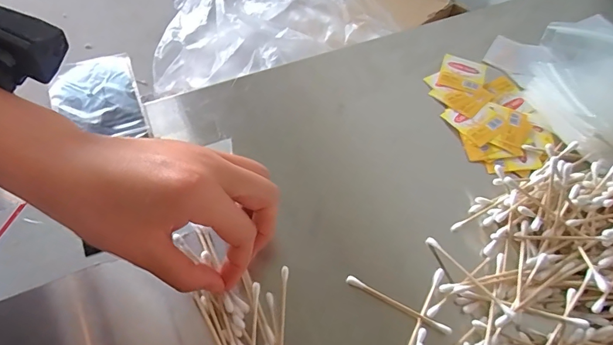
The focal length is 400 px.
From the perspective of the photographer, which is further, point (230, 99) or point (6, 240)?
point (230, 99)

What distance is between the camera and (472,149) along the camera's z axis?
324 millimetres

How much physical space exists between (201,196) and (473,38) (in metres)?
0.302

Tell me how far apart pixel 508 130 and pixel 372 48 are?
13.7 centimetres

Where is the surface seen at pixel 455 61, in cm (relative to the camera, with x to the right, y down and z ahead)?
(13.7, -10.2, 36.9)

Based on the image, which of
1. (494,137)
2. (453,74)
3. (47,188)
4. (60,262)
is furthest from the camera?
(453,74)

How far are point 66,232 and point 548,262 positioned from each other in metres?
0.326

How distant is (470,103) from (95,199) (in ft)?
0.970

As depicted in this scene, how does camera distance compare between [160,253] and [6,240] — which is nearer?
[160,253]

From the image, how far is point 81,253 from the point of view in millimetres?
273

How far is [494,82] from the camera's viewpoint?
358mm

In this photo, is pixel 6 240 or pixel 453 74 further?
pixel 453 74

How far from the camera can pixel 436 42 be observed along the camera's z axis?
1.223 ft

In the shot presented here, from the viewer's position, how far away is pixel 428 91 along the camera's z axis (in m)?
0.354

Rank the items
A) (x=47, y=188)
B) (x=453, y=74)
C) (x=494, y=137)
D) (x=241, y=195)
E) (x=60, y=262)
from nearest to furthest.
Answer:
(x=47, y=188)
(x=241, y=195)
(x=60, y=262)
(x=494, y=137)
(x=453, y=74)

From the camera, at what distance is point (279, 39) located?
65.6 centimetres

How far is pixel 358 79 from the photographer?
0.344 meters

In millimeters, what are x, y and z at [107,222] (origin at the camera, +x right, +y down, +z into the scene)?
(-102, 25, 207)

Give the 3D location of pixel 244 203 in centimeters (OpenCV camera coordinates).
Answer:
(-3.7, 1.9, 24.1)

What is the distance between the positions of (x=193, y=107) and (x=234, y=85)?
40 millimetres

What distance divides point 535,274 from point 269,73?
0.837 ft

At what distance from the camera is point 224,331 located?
248 mm

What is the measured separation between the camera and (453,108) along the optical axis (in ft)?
1.123
